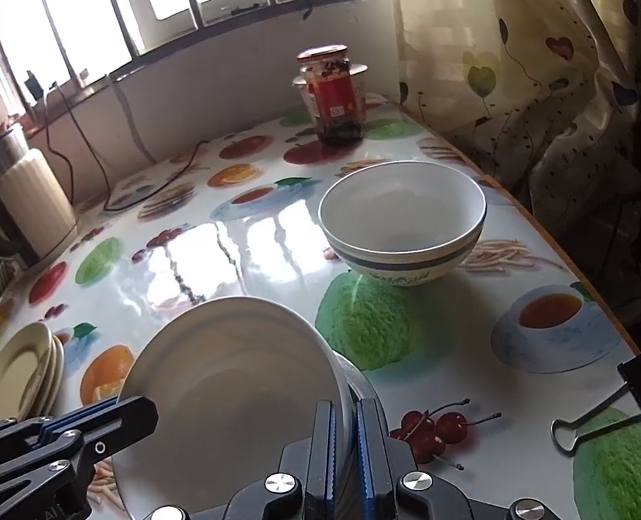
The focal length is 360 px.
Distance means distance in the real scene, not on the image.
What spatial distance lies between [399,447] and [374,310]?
0.535 feet

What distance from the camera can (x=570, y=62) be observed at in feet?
1.398

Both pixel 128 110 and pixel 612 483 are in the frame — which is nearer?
pixel 612 483

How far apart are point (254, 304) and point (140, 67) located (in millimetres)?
670

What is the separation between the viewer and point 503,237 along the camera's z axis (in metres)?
0.268

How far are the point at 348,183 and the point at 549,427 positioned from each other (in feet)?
0.703

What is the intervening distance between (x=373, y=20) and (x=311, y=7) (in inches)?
4.68

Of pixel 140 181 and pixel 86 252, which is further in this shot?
pixel 140 181

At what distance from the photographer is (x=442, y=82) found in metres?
0.517

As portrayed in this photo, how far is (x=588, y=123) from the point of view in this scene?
40.4 cm

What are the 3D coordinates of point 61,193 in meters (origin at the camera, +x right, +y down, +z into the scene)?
(-0.449, -0.134, 0.511)

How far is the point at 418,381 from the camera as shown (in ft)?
0.646

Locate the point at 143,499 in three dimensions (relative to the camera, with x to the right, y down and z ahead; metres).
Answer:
(-0.080, 0.100, 0.119)

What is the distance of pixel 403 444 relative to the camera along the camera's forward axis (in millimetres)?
87

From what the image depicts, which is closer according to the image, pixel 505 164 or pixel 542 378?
pixel 542 378

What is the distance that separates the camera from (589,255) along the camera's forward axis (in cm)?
52.9

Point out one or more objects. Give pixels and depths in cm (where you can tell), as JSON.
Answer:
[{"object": "red-lidded jar", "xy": [334, 91], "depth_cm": 43.2}, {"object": "blue band", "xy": [402, 262]}, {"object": "kettle", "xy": [18, 197]}, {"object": "plate", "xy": [228, 387], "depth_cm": 15.3}]

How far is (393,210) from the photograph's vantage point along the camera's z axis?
27.3 centimetres
